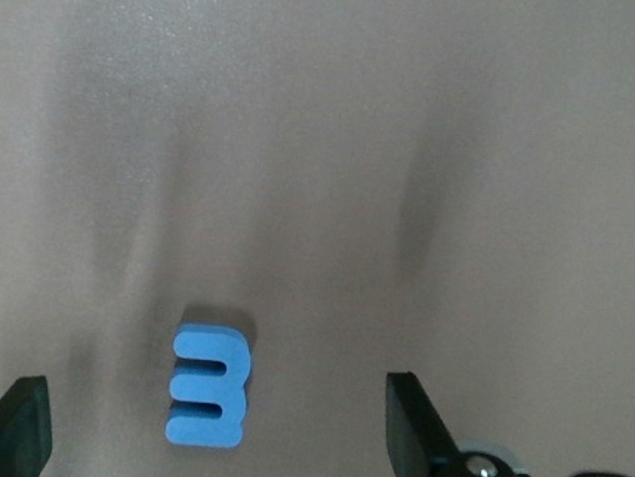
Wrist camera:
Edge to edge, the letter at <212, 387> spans 1 inch.
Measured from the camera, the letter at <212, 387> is 7 inches away.
